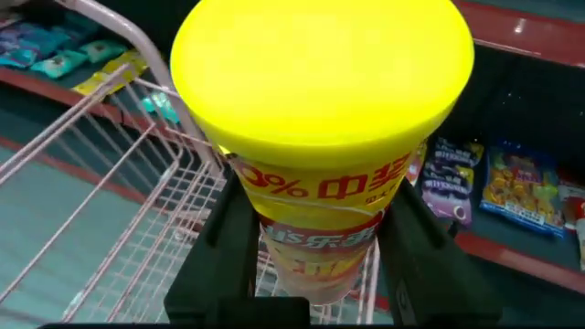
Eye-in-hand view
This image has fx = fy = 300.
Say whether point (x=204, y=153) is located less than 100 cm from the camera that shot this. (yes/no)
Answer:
Yes.
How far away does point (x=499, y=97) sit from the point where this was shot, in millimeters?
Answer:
About 681 mm.
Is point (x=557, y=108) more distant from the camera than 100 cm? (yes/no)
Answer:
No.
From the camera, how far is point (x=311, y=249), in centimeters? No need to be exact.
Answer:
About 9 cm.
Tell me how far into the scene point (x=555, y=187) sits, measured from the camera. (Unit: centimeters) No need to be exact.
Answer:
About 66 cm.
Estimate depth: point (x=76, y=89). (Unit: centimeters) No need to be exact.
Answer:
About 80 cm.
